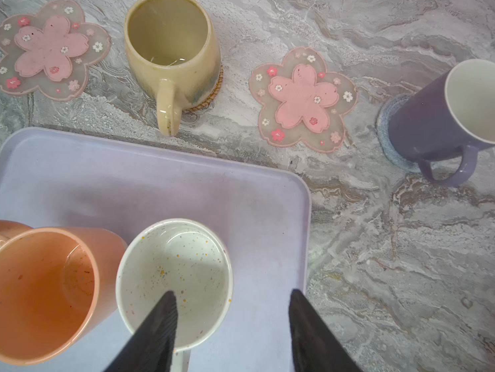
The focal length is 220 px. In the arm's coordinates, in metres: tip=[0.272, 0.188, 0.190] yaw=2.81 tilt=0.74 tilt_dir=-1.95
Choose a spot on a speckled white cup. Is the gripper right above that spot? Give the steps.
Speckled white cup: at (175, 257)
Going straight down, the gripper lands at: (226, 277)
Error right in the image ≈ -0.056 m
Error up in the image ≈ 0.008 m
Image right, in the arm's axes = (cos(yaw), sin(yaw)) = (cos(2.81), sin(2.81)) = (-0.946, 0.326)
Image up, in the arm's axes = (-sin(yaw), cos(yaw)) = (-0.326, -0.946)
Move = error right × image right + error up × image up = -0.056 × (-0.946, 0.326) + 0.008 × (-0.326, -0.946) = (0.050, -0.026) m
Goal = tip + move = (0.272, 0.188) + (0.050, -0.026) = (0.322, 0.162) m
Distance to move = √(0.050² + (-0.026)²) = 0.056 m
Lined up (within 0.02 m)? 0.056 ≥ 0.02, so no
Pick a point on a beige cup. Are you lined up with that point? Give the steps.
Beige cup: at (173, 52)
Going straight down, the gripper lands at: (226, 277)
Error right in the image ≈ -0.068 m
Error up in the image ≈ 0.234 m
Image right, in the arm's axes = (cos(yaw), sin(yaw)) = (cos(2.81), sin(2.81)) = (-0.946, 0.326)
Image up, in the arm's axes = (-sin(yaw), cos(yaw)) = (-0.326, -0.946)
Move = error right × image right + error up × image up = -0.068 × (-0.946, 0.326) + 0.234 × (-0.326, -0.946) = (-0.012, -0.244) m
Goal = tip + move = (0.272, 0.188) + (-0.012, -0.244) = (0.260, -0.056) m
Distance to move = √((-0.012)² + (-0.244)²) = 0.244 m
Lined up (within 0.02 m)? 0.244 ≥ 0.02, so no
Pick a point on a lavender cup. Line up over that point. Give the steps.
Lavender cup: at (467, 114)
Going straight down, the gripper lands at: (226, 277)
Error right in the image ≈ 0.293 m
Error up in the image ≈ 0.168 m
Image right, in the arm's axes = (cos(yaw), sin(yaw)) = (cos(2.81), sin(2.81)) = (-0.946, 0.326)
Image up, in the arm's axes = (-sin(yaw), cos(yaw)) = (-0.326, -0.946)
Move = error right × image right + error up × image up = 0.293 × (-0.946, 0.326) + 0.168 × (-0.326, -0.946) = (-0.332, -0.063) m
Goal = tip + move = (0.272, 0.188) + (-0.332, -0.063) = (-0.060, 0.125) m
Distance to move = √((-0.332)² + (-0.063)²) = 0.338 m
Lined up already (within 0.02 m)? 0.338 ≥ 0.02, so no
